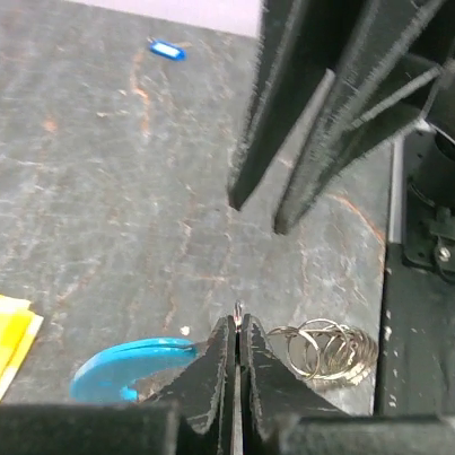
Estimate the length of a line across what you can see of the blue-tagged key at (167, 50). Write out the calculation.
Real size ≈ 5.1 cm
Edges: (150, 44), (185, 57)
Size in pixels = √((185 − 150)² + (57 − 44)²) = 37 px
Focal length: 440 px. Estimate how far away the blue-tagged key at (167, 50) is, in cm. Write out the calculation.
Depth = focal length × real size ÷ size in pixels = 440 × 5.1 ÷ 37 = 60.6 cm
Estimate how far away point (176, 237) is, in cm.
39.7
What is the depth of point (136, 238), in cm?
39.4
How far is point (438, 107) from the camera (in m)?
0.355
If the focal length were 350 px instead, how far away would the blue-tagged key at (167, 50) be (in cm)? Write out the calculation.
Depth = focal length × real size ÷ size in pixels = 350 × 5.1 ÷ 37 = 48.2 cm
